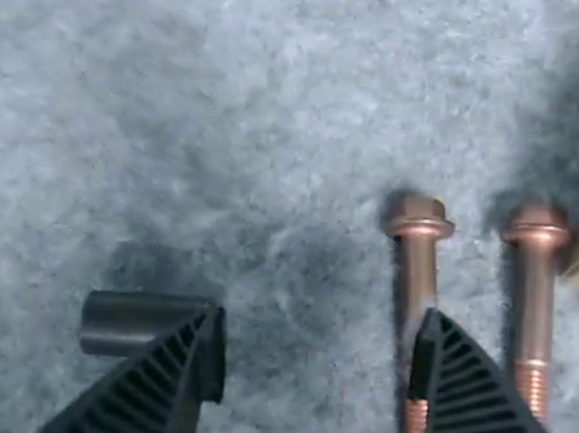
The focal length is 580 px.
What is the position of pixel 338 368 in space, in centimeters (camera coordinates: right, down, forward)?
(1.4, 4.4, 16.9)

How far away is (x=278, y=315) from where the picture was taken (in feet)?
0.573

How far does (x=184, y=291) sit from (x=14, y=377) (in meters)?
0.053

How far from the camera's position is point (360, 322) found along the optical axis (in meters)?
0.174

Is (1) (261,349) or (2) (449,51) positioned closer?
(1) (261,349)

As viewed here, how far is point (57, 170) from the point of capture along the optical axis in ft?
0.632

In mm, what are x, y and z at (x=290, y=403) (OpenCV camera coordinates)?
(0, 53, 165)

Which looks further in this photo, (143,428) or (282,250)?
(282,250)

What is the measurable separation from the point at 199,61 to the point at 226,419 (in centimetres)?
12.3

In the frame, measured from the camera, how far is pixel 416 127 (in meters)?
0.201

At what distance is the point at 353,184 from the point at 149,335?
81 mm

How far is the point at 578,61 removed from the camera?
21.3cm

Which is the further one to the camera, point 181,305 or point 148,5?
point 148,5

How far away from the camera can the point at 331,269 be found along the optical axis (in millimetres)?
181

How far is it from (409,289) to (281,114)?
0.245ft

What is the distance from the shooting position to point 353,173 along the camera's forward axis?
194 millimetres

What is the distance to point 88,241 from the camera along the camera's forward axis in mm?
183

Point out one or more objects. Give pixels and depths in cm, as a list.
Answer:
- black sleeve (135, 320): 15.5 cm
- copper bolt (417, 293): 17.0 cm
